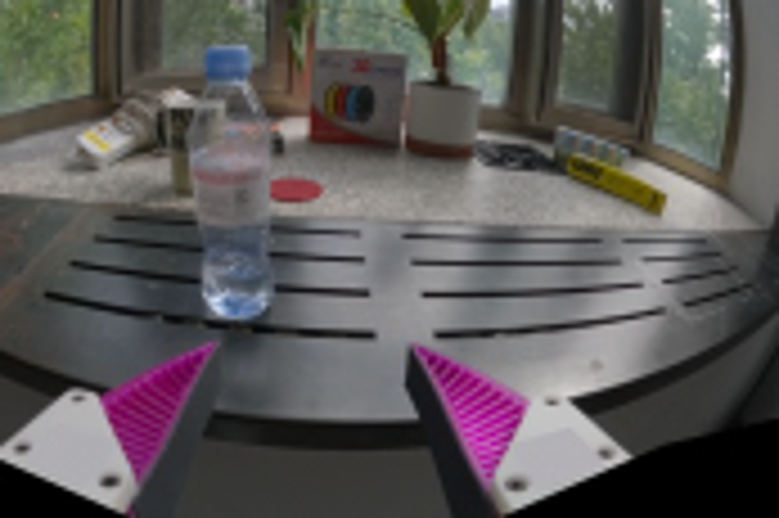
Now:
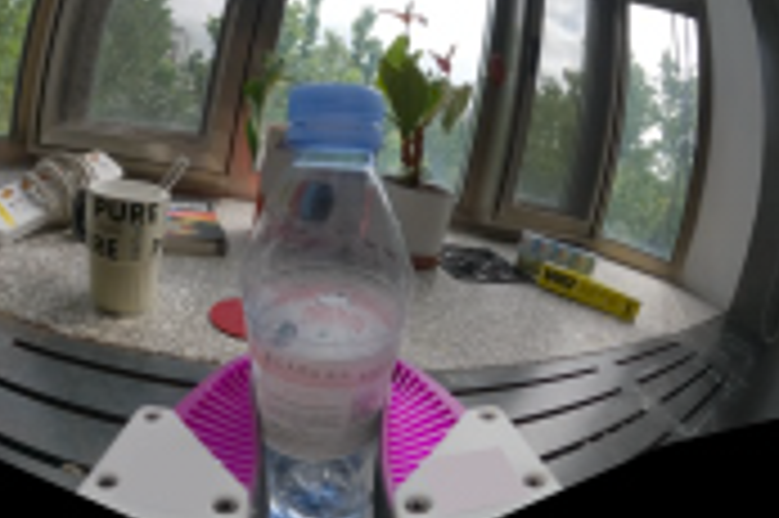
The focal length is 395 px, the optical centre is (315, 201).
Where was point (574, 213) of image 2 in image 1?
[620, 117]
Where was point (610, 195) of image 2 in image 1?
[656, 102]
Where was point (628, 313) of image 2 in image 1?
[654, 204]
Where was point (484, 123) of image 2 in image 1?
[520, 32]
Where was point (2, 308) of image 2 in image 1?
[103, 202]
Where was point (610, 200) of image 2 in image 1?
[657, 106]
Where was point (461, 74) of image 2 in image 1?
out of view
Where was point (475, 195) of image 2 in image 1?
[521, 99]
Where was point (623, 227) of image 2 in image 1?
[672, 134]
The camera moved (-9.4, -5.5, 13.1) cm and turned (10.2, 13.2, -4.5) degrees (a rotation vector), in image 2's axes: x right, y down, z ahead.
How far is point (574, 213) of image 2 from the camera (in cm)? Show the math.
Same point in image 1: (620, 117)
Lens distortion: too large to triangulate
Depth by eye ≈ 125.5 cm
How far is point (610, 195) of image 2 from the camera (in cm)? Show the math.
Same point in image 1: (656, 102)
Lens distortion: too large to triangulate
Depth by eye ≈ 121.4 cm
